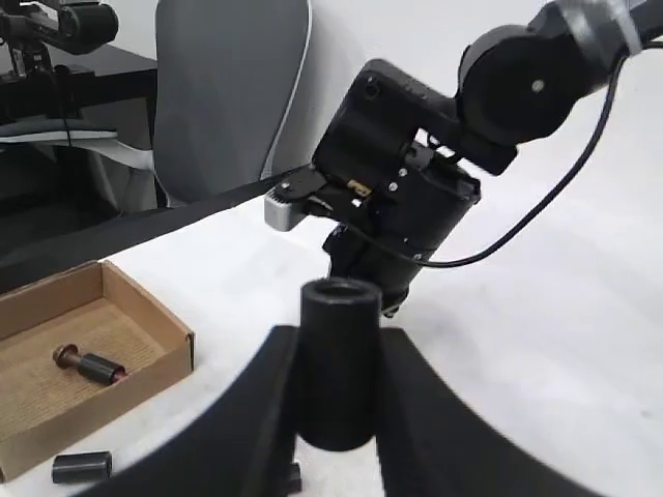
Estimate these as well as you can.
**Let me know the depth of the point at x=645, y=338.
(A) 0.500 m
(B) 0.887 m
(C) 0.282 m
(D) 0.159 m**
A

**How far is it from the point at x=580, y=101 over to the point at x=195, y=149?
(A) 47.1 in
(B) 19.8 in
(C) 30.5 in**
C

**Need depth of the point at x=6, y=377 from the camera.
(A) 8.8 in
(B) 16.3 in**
B

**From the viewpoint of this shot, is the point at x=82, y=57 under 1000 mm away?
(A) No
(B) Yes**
A

